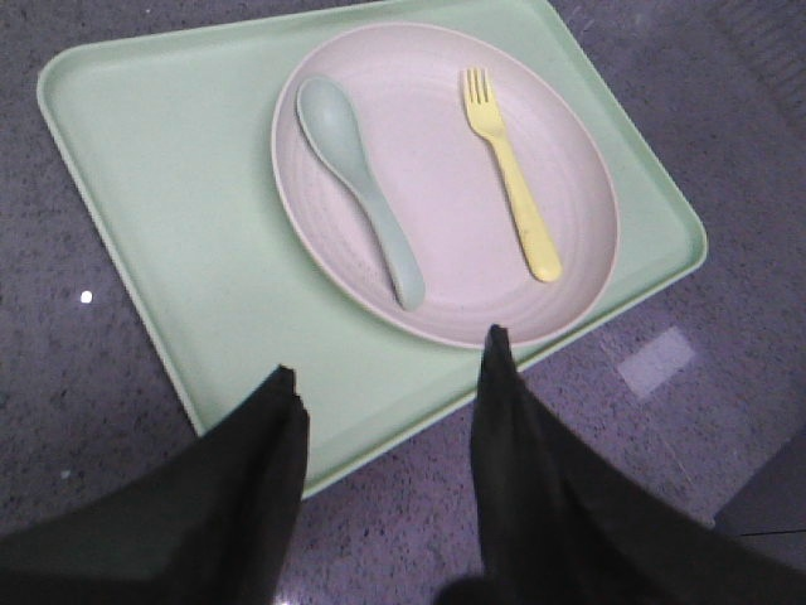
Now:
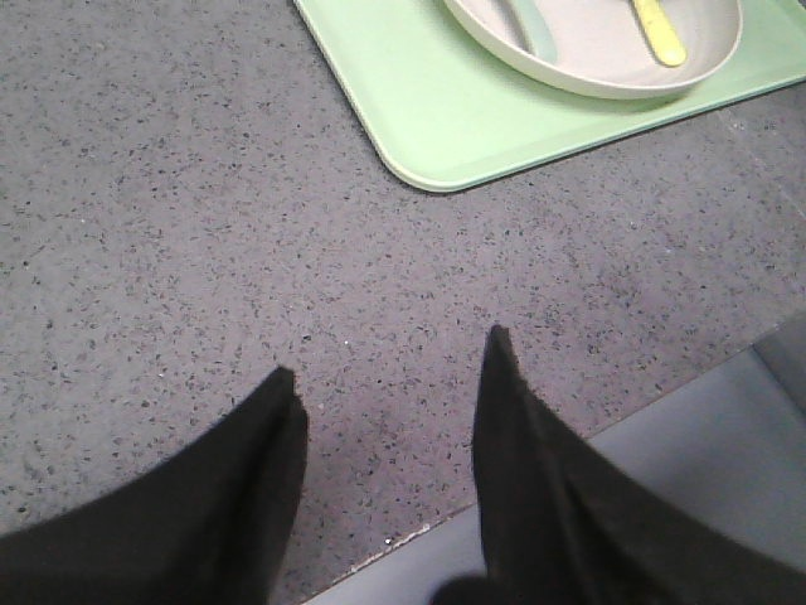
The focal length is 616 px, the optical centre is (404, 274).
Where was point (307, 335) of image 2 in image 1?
out of view
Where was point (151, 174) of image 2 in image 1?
out of view
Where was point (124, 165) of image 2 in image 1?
out of view
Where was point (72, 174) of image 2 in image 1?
out of view
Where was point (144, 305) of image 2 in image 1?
out of view
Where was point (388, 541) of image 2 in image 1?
out of view
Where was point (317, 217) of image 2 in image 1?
hidden
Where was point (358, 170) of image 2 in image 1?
hidden
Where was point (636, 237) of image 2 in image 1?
hidden
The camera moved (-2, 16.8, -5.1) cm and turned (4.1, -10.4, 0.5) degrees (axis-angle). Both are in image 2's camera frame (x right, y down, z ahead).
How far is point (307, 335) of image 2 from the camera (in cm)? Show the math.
Same point in image 1: out of view, so can't triangulate
Depth ≈ 28.7 cm
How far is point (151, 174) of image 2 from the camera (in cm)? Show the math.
Same point in image 1: out of view, so can't triangulate
Depth ≈ 30.9 cm
